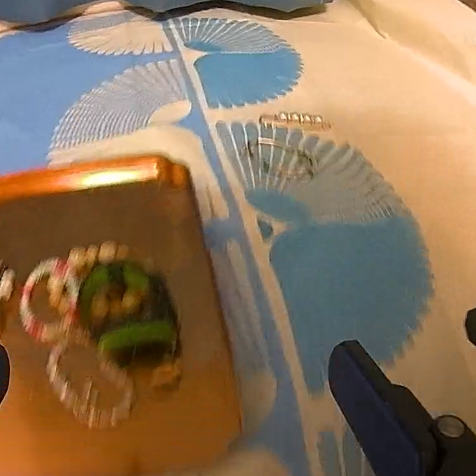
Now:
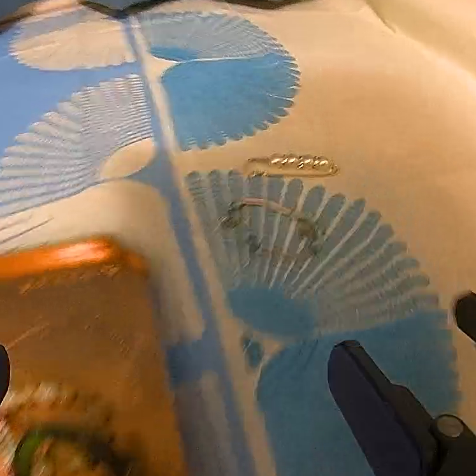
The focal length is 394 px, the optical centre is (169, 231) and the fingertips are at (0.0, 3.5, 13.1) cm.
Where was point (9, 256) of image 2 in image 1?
[80, 165]
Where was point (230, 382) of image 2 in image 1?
[250, 247]
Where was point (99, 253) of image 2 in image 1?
[151, 164]
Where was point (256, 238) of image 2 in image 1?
[267, 163]
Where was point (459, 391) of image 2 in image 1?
[431, 274]
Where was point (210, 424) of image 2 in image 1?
[235, 275]
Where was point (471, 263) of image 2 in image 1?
[438, 193]
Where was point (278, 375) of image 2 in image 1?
[286, 245]
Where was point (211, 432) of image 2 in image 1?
[236, 281]
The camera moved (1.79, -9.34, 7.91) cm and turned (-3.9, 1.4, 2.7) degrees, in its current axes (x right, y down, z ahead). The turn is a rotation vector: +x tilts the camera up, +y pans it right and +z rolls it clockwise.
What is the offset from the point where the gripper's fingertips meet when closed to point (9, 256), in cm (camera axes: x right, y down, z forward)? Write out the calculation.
Match in image 1: (80, 165)
Lens distortion: noticeable, but triangulation still works here
Without the rotation = (80, 165) rotated by (3.9, -1.4, -2.7) degrees = (65, 141)
Disparity in y = 141 - 256 = -115 px
Pixels from centre = 141 - 231 = -90 px
Depth = (focal length * move down - pixels from centre * move ahead) / disparity = (394 * (-9.34) - (-90) * 7.91) / (-115) = (-3679.96 - (-711.9)) / (-115) = -2968.06 / (-115) = 25.8 cm
Right of the camera ≈ -11.1 cm
Down from the camera ≈ 1.7 cm
From the fingertips = (right, down, depth) - fingertips = (-11.1, 1.7, 25.8) - (0.0, 3.5, 13.1) = (-11.1, -1.8, 12.7) cm
Is that point where the fingertips would close? no
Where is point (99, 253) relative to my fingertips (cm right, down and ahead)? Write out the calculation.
Match in image 1: (151, 164)
Lens distortion: small
Without the rotation = (151, 164) rotated by (3.9, -1.4, -2.7) degrees = (137, 137)
Disparity in y = 137 - 253 = -116 px
Pixels from centre = 137 - 231 = -94 px
Depth = (focal length * move down - pixels from centre * move ahead) / disparity = (394 * (-9.34) - (-94) * 7.91) / (-116) = (-3679.96 - (-743.54)) / (-116) = -2936.42 / (-116) = 25.3 cm
Right of the camera = (x - centre x) * depth / focal length = (99 - 169) * 25.3 / 394 = -4.5 cm
Down from the camera = (y - centre y) * depth / focal length = (253 - 231) * 25.3 / 394 = 1.4 cm
From the fingertips = (right, down, depth) - fingertips = (-4.5, 1.4, 25.3) - (0.0, 3.5, 13.1) = (-4.5, -2.1, 12.2) cm
Is that point where the fingertips would close? no
